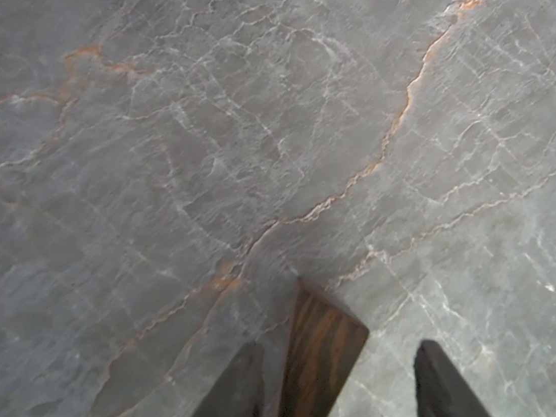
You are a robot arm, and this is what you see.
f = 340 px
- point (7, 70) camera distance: 15 cm
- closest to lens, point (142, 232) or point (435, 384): Point (435, 384)
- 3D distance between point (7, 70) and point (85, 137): 4 cm
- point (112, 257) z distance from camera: 14 cm
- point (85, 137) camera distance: 14 cm
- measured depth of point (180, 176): 14 cm
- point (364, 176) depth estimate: 14 cm
